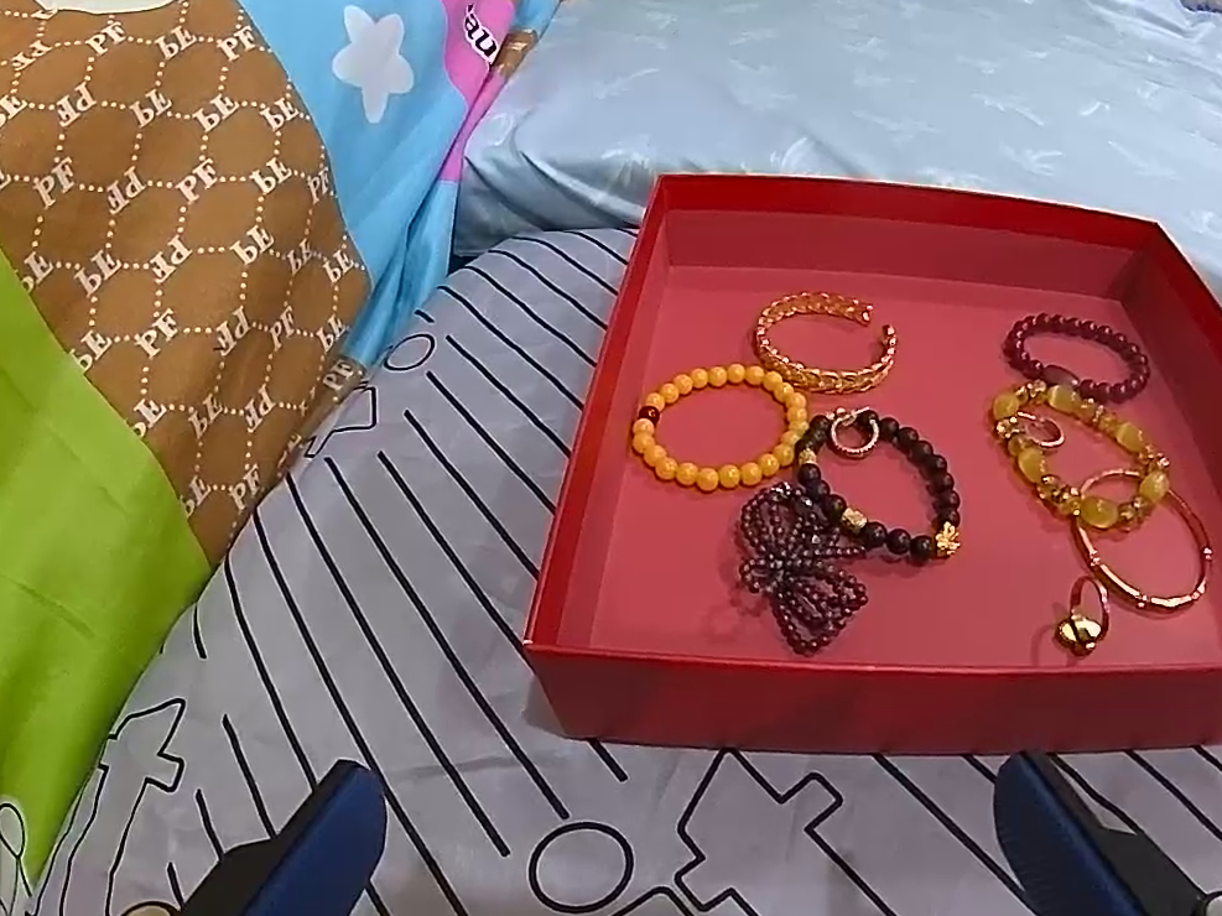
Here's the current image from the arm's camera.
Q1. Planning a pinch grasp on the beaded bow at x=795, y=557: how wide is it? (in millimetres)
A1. About 33 millimetres across.

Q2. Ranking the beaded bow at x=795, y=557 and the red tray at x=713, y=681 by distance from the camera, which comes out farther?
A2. The beaded bow is deeper.

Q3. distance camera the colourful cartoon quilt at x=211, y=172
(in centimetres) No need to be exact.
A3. About 23 centimetres from the camera.

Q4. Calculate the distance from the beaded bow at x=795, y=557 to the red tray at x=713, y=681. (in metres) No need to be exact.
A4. About 0.07 metres, straight-line.

